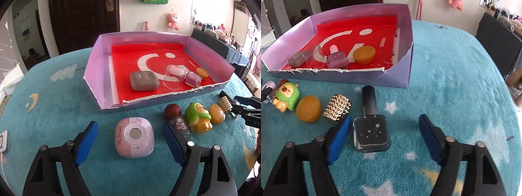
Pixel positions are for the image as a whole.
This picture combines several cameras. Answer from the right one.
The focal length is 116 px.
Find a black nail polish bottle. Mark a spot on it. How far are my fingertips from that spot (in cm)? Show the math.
Where the fingertips would meet: pixel (385, 117), depth ~ 12.9 cm
Black nail polish bottle: pixel (372, 132), depth ~ 9.7 cm
Ahead = object depth - fingertip depth = 9.7 - 12.9 = -3.2 cm
Right of the fingertips ~ -1.2 cm
Down from the fingertips ~ 0.5 cm
Distance = sqrt(ahead**2 + right**2 + down**2) = sqrt((-3.2)**2 + (-1.2)**2 + 0.5**2) = 3.5 cm
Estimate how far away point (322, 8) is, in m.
0.980
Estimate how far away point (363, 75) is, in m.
0.130
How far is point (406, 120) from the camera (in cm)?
12.2
